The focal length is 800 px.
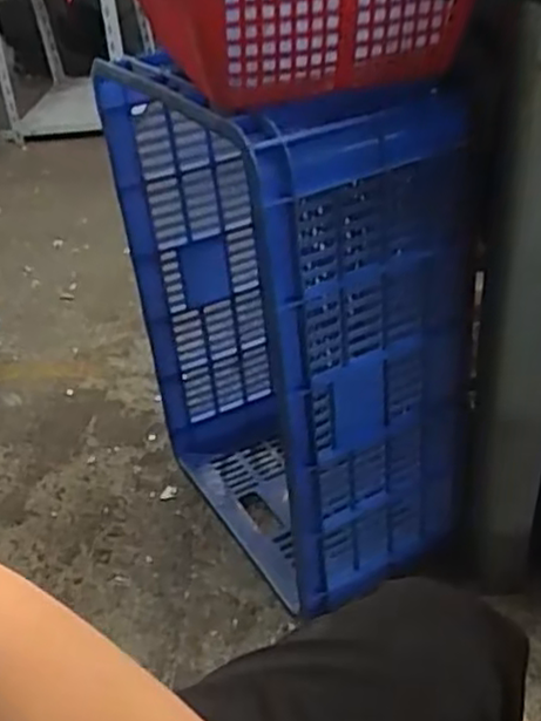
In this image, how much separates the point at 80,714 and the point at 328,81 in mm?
575

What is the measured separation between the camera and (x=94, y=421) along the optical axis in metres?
1.44

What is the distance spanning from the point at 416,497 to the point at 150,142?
1.829ft

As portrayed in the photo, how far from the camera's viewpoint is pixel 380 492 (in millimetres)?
929

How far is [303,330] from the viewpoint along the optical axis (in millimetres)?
759

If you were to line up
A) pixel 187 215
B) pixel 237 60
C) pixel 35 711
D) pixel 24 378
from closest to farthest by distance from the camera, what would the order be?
pixel 35 711 → pixel 237 60 → pixel 187 215 → pixel 24 378

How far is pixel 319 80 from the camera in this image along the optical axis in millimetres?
707

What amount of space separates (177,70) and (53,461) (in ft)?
2.46

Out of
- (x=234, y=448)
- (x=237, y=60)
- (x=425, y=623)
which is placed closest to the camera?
(x=425, y=623)

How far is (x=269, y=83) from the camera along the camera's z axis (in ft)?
2.29

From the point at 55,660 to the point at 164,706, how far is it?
0.05 metres

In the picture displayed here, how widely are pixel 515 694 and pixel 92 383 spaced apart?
45.08 inches

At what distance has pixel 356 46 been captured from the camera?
683 mm

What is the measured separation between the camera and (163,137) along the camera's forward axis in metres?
1.04

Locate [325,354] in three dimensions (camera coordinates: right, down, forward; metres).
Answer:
(0.055, -0.006, 0.800)

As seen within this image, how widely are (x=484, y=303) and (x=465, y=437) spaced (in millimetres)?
171

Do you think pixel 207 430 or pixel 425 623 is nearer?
pixel 425 623

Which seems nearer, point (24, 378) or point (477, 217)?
point (477, 217)

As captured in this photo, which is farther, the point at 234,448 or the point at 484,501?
the point at 234,448

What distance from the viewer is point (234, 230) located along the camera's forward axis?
1.15 metres

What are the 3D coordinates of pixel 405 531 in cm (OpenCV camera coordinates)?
(16.3, 20.7, 96.0)

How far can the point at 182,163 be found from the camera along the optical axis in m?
1.07

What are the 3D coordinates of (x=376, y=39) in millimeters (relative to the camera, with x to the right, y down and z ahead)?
(88, -267, 686)
